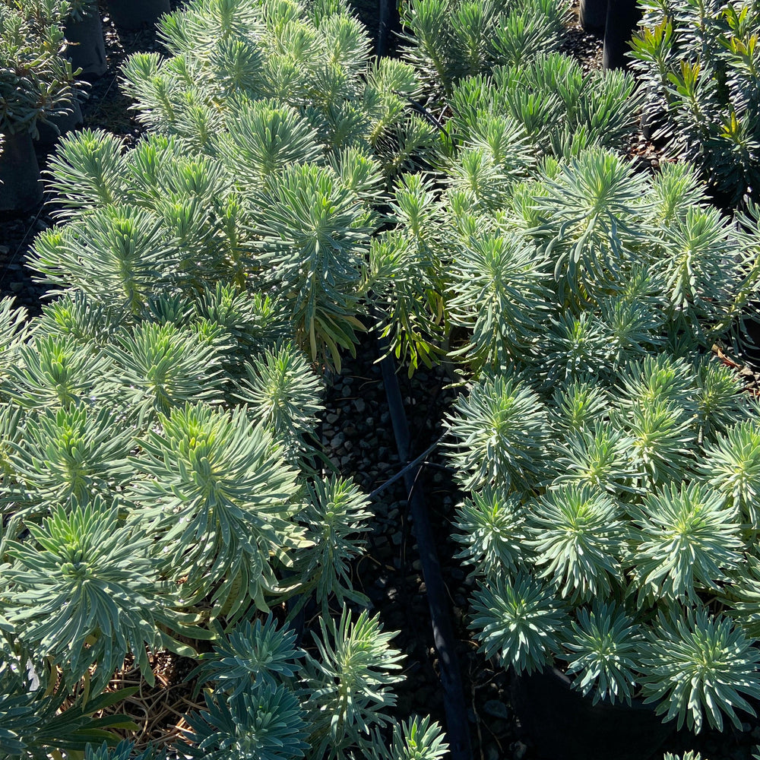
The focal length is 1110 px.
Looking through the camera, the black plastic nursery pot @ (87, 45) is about 11.6 feet away.
